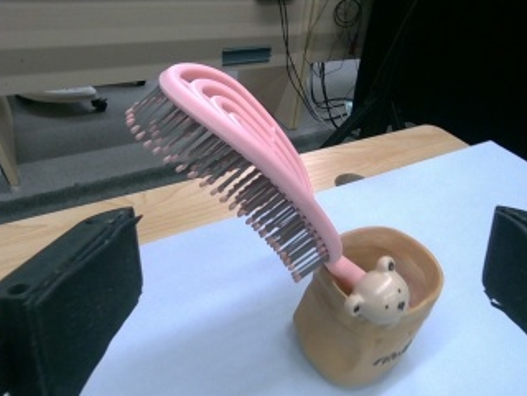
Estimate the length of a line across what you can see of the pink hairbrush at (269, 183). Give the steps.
Actual span: about 10.1 cm
Opposite edges: (159, 85), (341, 247)
Apparent span = sqrt((341 - 159)^2 + (247 - 85)^2) = 244 px
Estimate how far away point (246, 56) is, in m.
1.42
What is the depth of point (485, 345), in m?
0.27
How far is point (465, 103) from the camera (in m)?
1.30
